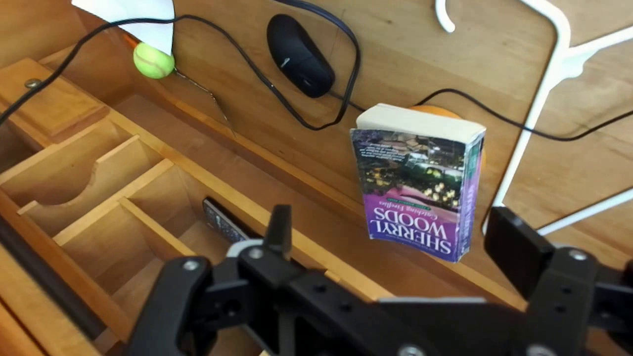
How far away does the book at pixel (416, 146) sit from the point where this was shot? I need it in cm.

31.6

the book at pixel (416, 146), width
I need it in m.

0.113

